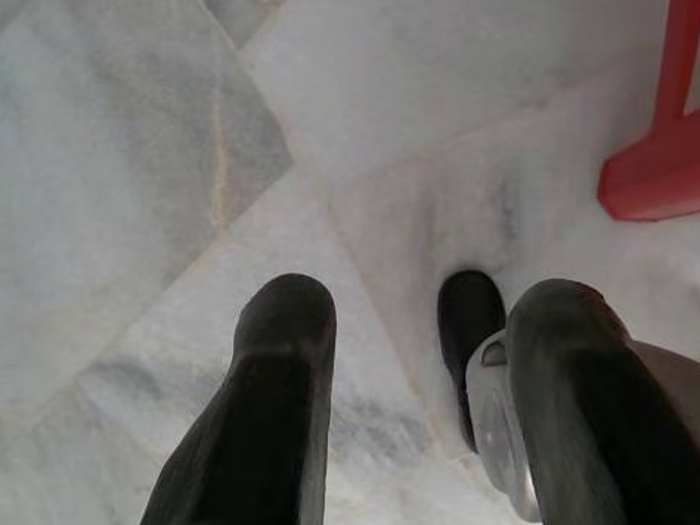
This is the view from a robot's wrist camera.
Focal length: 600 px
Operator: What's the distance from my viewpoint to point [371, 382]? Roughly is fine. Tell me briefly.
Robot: Its depth is about 648 mm.
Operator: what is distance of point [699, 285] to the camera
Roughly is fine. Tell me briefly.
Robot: Around 598 mm.
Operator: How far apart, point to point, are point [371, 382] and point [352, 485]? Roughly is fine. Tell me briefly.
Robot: Around 121 mm.
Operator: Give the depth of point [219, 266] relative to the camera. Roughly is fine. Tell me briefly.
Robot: It's roughly 663 mm from the lens.
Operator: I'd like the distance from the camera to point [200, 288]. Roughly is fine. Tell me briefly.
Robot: Roughly 668 mm.
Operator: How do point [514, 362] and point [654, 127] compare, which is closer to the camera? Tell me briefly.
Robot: Point [514, 362] is closer to the camera.
